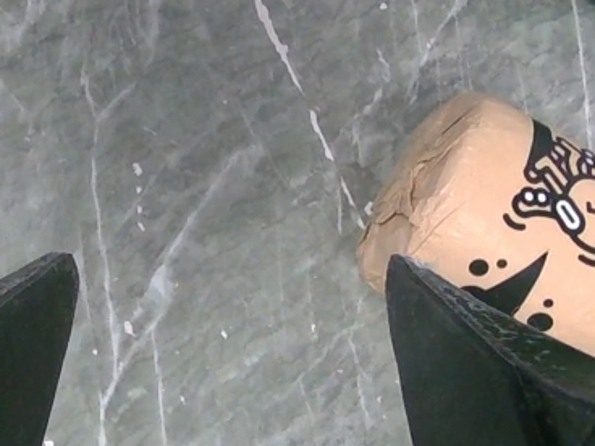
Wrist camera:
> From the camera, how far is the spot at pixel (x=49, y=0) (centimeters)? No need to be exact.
~33 cm.
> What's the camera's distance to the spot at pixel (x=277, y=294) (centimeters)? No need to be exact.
~34 cm.
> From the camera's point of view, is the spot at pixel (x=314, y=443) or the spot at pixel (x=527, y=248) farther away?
The spot at pixel (x=314, y=443).
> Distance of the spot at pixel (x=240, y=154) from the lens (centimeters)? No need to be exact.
~34 cm.
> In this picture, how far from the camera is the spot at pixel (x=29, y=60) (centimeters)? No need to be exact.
~33 cm.
